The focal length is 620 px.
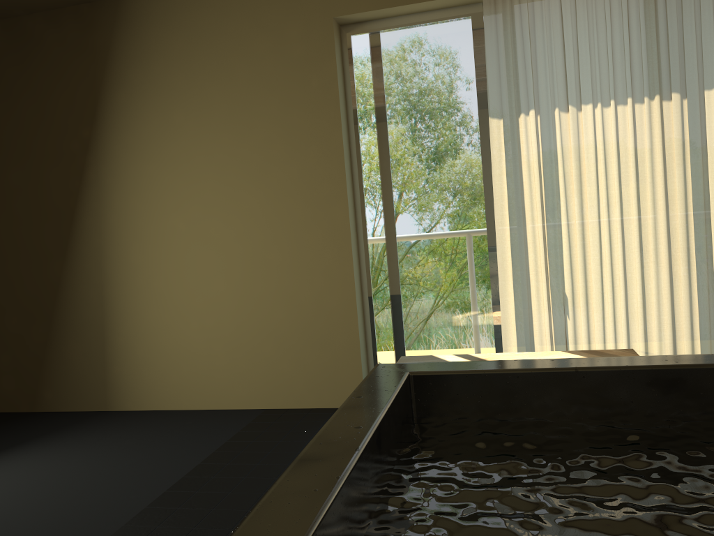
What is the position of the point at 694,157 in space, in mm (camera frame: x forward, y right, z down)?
(3189, 1739, -522)

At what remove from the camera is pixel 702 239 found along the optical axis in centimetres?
321

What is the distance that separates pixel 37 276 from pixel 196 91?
1.68 meters

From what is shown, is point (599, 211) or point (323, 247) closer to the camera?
point (599, 211)

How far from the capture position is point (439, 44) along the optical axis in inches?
143

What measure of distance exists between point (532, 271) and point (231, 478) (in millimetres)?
1891

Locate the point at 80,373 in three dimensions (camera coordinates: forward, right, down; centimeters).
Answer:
(417, -186, 77)

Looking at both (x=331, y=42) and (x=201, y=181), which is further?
(x=201, y=181)

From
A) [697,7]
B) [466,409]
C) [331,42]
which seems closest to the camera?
[466,409]

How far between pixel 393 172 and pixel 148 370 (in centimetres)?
205

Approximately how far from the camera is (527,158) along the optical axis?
3.37 m

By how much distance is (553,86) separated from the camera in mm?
3315

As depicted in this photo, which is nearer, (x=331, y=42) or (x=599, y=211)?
(x=599, y=211)

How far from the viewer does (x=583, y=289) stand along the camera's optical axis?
11.0 feet

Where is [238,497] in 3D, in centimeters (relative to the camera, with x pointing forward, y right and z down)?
(259, -49, 100)

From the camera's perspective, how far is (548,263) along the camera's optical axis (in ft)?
11.1

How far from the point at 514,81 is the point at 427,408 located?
2.47 metres

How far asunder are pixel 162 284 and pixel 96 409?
3.28ft

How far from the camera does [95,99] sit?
400 centimetres

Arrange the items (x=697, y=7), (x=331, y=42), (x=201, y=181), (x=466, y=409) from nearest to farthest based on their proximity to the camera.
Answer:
1. (x=466, y=409)
2. (x=697, y=7)
3. (x=331, y=42)
4. (x=201, y=181)

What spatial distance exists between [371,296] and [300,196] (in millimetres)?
753

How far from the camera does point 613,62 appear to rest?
323cm

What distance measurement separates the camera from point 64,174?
4.09 m
